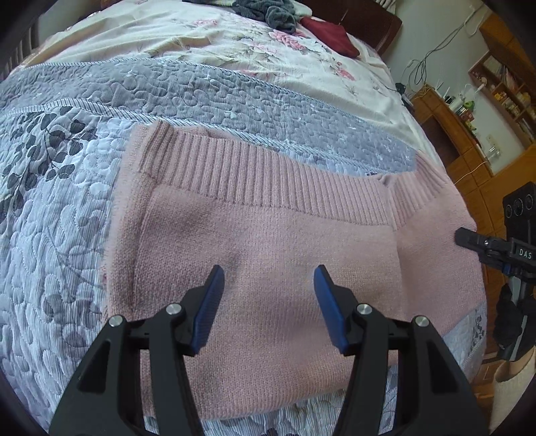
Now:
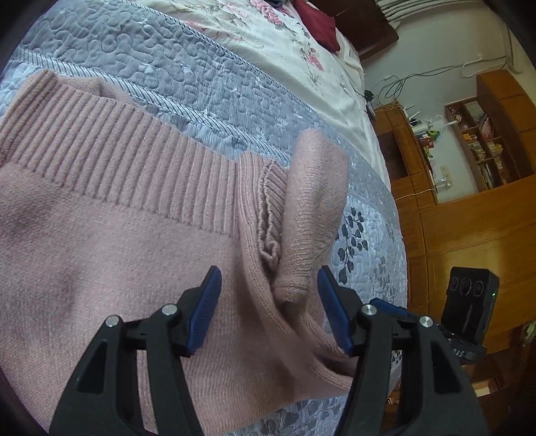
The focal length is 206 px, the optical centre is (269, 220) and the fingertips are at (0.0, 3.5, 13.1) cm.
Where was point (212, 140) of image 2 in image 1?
[300, 160]
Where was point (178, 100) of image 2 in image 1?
[265, 135]
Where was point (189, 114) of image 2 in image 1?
[277, 144]
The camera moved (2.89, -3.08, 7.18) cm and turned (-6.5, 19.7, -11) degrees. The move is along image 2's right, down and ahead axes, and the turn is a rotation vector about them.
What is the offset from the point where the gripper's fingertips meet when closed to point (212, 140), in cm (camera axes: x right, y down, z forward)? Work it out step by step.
Same point in image 1: (300, 160)
Lens distortion: too large to triangulate
Estimated depth ≈ 20.7 cm
Right of the camera ≈ -6.1 cm
Down from the camera ≈ -8.7 cm
Offset = (right, down, depth) - fingertips = (-6.1, -8.7, 20.7) - (0.0, 3.5, 13.1) = (-6.1, -12.2, 7.6) cm
If I closed now, would that point be between the fingertips? no
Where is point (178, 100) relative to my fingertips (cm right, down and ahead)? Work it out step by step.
Same point in image 1: (265, 135)
Lens distortion: too large to triangulate
Estimated depth ≈ 18.3 cm
Right of the camera ≈ -10.0 cm
Down from the camera ≈ -13.3 cm
Offset = (right, down, depth) - fingertips = (-10.0, -13.3, 18.3) - (0.0, 3.5, 13.1) = (-10.0, -16.8, 5.2) cm
If I closed now, would that point be between the fingertips? no
